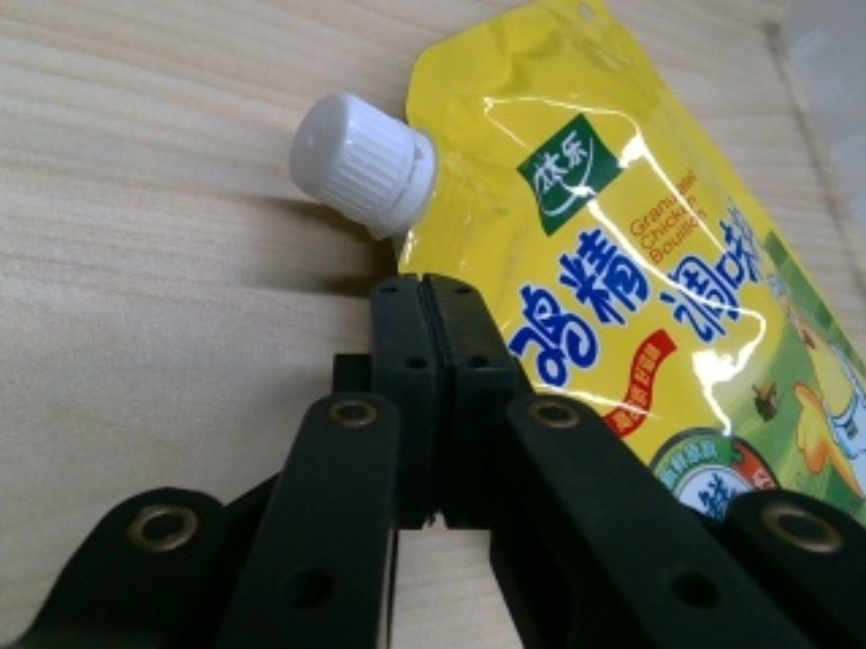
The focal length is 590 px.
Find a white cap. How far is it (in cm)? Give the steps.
Location: (361, 155)
Opposite edges: (335, 207), (393, 119)
Size in the image = √((393 - 335)² + (207 - 119)²) = 105 px
Actual size ≈ 1.8 cm
Depth = focal length × actual size / size in the image = 590 × 1.8 / 105 = 10.1 cm
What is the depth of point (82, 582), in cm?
5.1
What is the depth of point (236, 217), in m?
0.122
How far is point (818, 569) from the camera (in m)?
0.053
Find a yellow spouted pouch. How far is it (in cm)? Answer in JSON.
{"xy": [572, 201], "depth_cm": 12.1}
